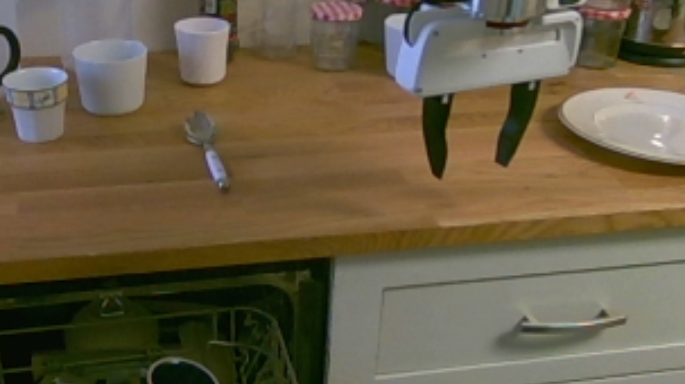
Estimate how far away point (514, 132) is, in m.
0.935
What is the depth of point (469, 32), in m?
0.848
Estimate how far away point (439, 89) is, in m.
0.862
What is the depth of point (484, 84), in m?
0.882
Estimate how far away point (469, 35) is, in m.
0.850
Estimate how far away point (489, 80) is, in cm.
88.1
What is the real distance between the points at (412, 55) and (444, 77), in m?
0.042
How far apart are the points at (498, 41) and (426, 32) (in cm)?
8.8
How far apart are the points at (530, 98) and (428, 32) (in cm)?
16.3
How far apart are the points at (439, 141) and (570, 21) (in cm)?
17.1
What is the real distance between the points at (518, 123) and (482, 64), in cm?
9.7
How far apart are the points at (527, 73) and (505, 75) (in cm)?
2.8
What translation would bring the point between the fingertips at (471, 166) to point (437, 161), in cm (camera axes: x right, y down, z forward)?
-4.3, -0.5, -3.1
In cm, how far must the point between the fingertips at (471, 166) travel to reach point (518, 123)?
6.5
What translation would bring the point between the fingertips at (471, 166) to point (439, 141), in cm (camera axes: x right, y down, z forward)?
-4.4, -2.5, -4.7
